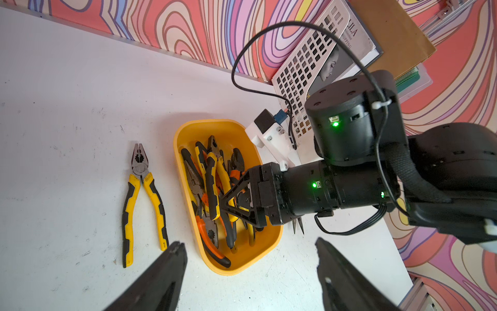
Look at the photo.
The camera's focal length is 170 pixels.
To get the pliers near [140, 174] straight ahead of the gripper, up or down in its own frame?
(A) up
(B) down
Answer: B
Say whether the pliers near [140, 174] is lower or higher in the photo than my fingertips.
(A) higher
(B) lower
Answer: A
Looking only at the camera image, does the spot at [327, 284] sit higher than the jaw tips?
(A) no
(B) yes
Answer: A
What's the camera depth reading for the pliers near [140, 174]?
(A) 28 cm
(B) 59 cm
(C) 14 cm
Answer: A
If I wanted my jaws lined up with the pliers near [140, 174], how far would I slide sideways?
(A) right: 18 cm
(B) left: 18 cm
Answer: B
